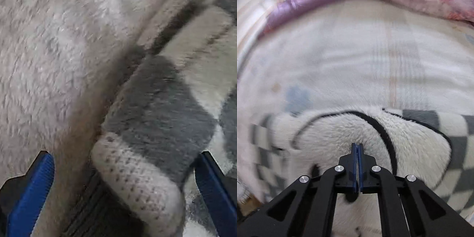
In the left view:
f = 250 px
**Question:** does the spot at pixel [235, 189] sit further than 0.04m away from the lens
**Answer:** yes

